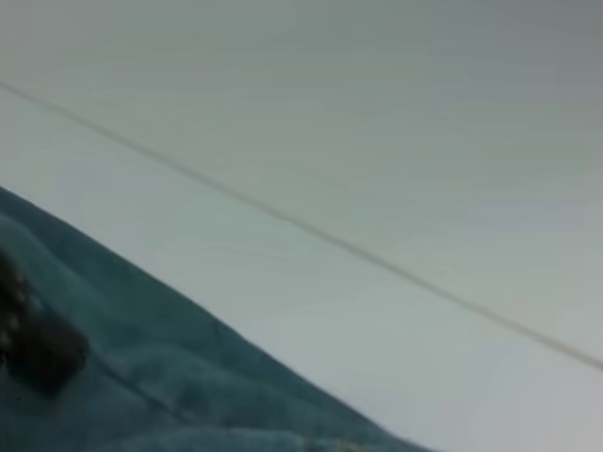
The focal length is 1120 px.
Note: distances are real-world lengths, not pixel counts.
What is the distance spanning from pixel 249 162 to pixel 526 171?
0.16 metres

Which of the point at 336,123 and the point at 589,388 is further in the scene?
the point at 336,123

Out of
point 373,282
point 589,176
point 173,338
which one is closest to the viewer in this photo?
point 173,338

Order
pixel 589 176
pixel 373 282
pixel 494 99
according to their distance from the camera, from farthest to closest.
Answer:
1. pixel 494 99
2. pixel 589 176
3. pixel 373 282

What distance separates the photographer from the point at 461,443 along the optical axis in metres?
0.41

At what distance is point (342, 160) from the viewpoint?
648 millimetres

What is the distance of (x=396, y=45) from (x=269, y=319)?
43.6cm

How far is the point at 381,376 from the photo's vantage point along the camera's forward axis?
450 millimetres

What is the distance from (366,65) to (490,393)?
1.347 feet

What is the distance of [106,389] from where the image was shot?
1.298 feet

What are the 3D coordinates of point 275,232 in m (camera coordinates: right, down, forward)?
(-0.013, 0.003, 0.556)

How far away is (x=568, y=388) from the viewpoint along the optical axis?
456mm

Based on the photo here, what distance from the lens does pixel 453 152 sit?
2.216 feet

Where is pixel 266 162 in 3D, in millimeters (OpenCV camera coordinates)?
(-20, -36, 636)

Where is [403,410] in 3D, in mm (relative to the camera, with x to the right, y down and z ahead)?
(38, 70, 430)

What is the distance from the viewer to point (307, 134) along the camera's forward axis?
681 millimetres

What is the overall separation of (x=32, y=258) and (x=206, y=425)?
13.6 centimetres

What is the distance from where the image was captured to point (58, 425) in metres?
0.37

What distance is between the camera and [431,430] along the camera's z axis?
41.9 cm

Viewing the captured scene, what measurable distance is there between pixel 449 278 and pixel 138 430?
7.94 inches

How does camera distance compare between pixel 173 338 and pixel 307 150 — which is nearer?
pixel 173 338

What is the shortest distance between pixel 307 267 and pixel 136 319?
10.9cm

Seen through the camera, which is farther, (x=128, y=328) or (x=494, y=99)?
(x=494, y=99)
